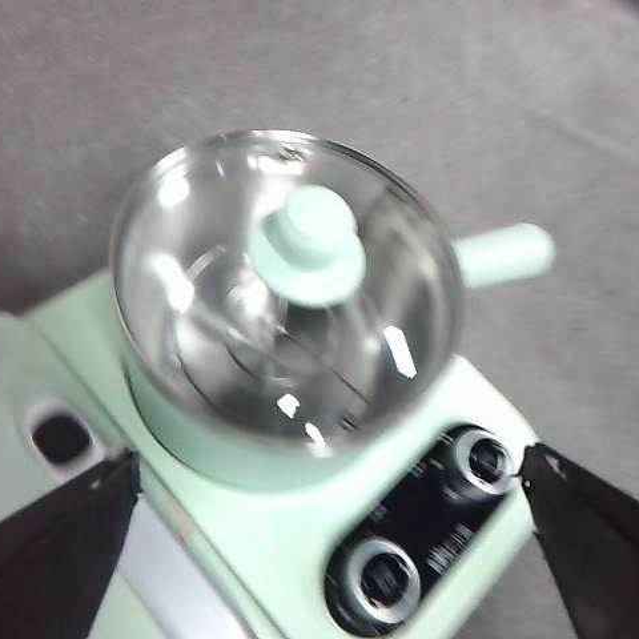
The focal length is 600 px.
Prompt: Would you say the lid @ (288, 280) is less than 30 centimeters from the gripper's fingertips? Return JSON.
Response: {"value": true}

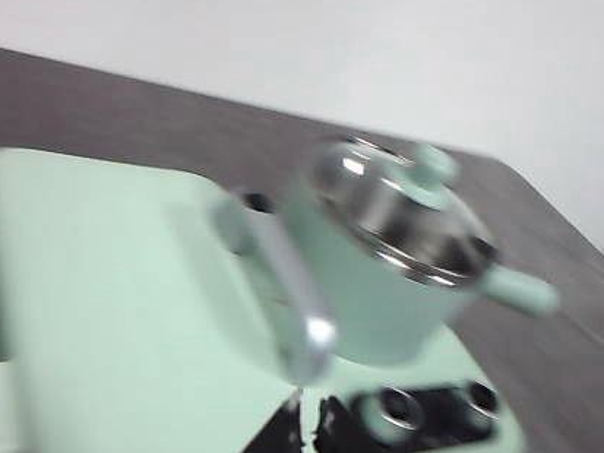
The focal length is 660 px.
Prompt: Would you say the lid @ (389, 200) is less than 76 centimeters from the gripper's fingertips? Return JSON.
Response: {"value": true}

